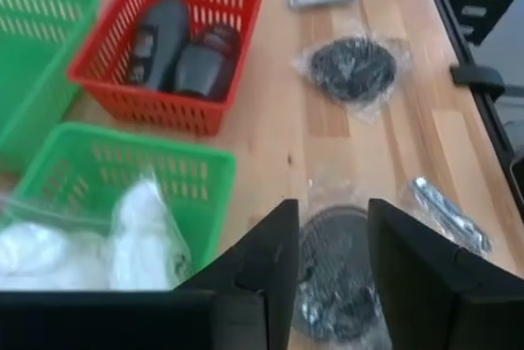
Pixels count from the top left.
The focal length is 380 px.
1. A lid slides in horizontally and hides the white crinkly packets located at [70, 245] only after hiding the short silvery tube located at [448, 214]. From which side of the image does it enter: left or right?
Right
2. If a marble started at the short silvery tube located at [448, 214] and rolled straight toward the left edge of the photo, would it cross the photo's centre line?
Yes
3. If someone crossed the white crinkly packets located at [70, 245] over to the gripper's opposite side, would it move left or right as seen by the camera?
Right
